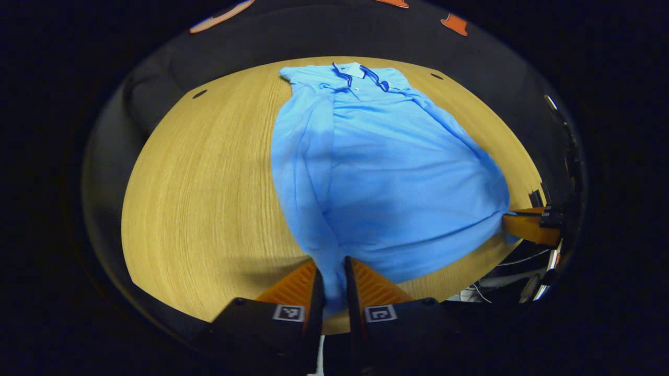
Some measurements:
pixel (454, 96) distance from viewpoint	0.311 metres
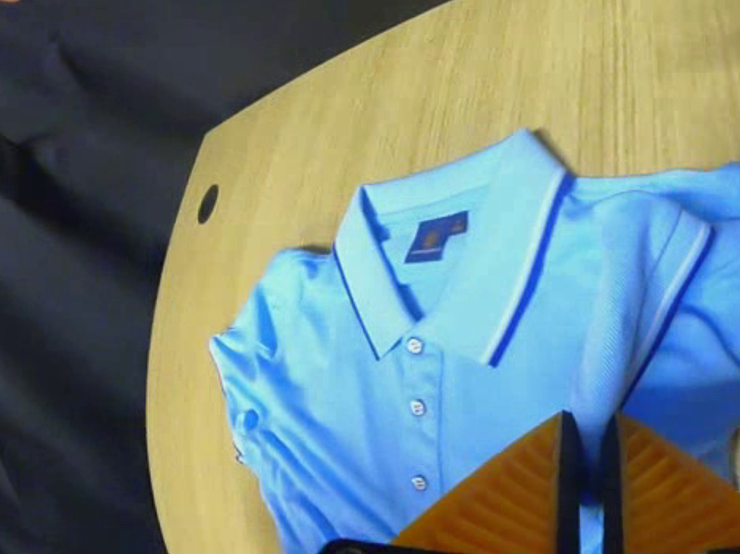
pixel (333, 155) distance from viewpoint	0.389 metres
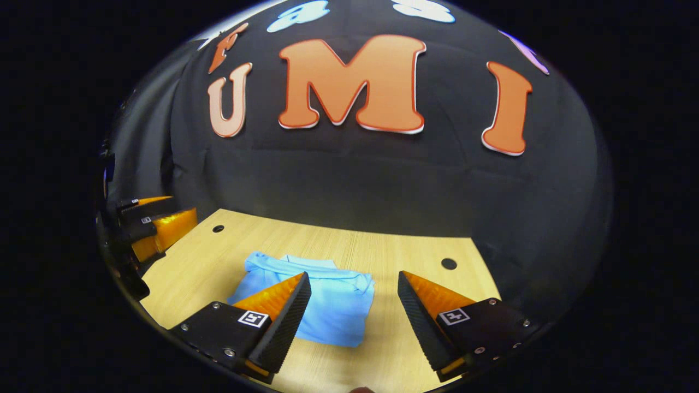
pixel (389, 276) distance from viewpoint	0.382 metres
